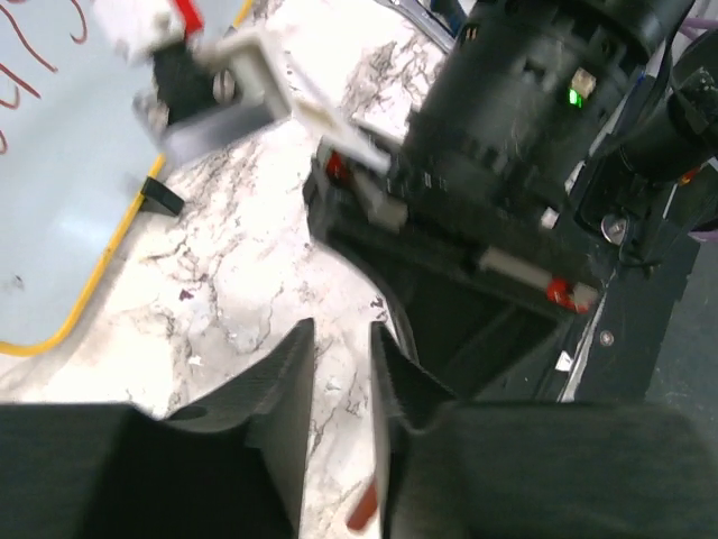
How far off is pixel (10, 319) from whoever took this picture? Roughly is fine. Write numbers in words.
Two hundred thirty-three millimetres.

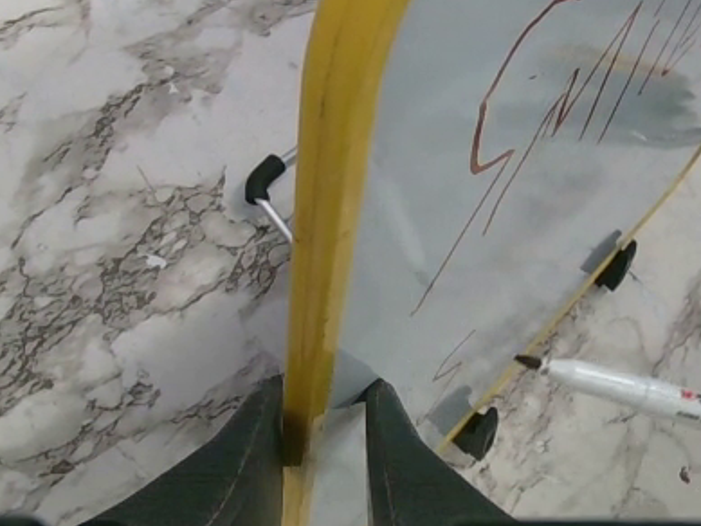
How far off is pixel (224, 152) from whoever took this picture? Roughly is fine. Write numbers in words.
Three hundred thirty-eight millimetres.

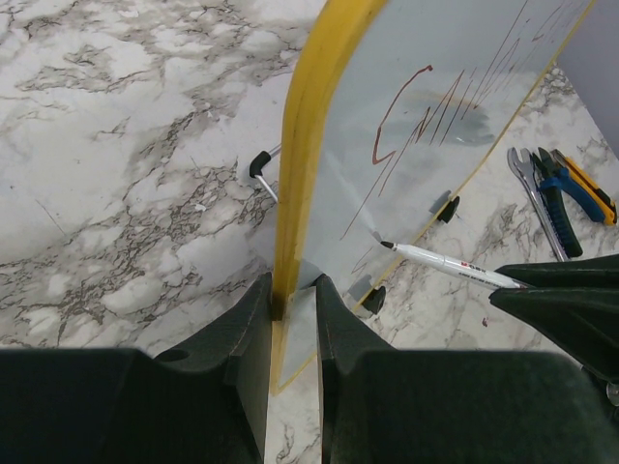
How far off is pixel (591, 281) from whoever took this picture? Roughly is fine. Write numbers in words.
One hundred ninety-eight millimetres.

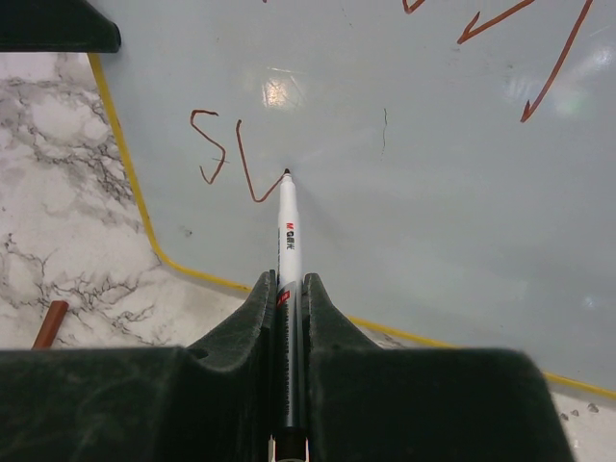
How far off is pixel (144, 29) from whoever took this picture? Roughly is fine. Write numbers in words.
One hundred seventy-eight millimetres.

